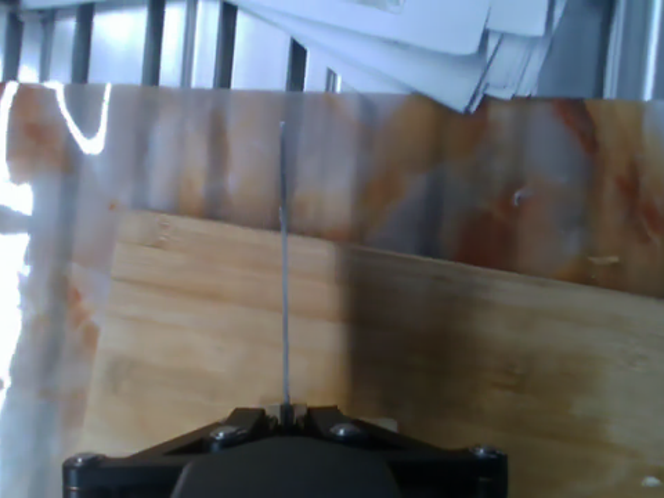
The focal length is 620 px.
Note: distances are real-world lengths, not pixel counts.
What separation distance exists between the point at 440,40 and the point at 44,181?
0.737 ft

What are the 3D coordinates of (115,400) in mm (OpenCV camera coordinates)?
(-112, 79, 320)

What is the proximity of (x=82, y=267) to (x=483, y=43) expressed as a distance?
24.4cm

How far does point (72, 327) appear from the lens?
33.8cm

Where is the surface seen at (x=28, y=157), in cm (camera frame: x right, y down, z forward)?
(-16.8, -5.1, 33.8)

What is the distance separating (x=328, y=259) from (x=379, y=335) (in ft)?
0.152

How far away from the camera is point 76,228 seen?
1.106 ft

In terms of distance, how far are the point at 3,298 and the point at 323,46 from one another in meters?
0.223

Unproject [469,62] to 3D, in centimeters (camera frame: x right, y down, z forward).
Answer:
(7.1, -9.6, 32.6)

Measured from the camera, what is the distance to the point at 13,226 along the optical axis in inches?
13.31

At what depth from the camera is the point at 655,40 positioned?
331 millimetres

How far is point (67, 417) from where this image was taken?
0.338 m

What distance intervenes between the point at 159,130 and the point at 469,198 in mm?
170

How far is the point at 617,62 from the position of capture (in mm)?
332

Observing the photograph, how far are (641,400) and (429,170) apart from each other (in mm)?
152

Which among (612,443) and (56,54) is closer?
(612,443)

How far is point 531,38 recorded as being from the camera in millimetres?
327

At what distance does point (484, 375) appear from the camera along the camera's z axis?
1.037ft

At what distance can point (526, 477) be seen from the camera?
1.035ft
